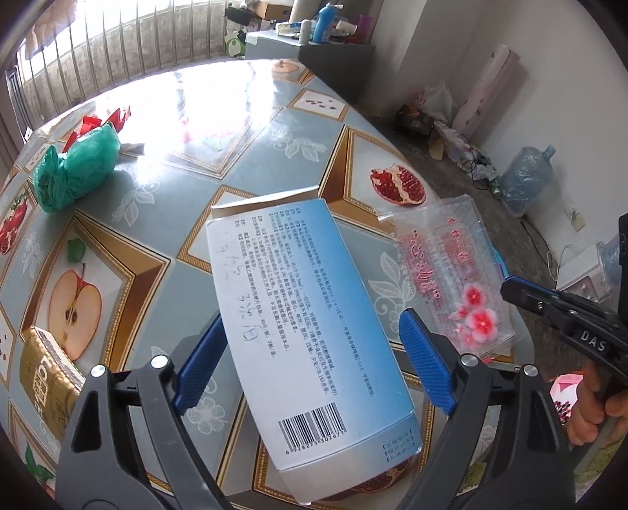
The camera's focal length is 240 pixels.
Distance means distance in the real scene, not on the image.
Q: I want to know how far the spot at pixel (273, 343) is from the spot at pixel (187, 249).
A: Somewhere around 9.1 centimeters.
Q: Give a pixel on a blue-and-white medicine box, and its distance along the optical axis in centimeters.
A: (310, 314), 10.9 centimeters
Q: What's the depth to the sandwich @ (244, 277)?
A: I don't see a sandwich.
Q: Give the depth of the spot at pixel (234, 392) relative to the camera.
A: Around 11.0 centimeters.
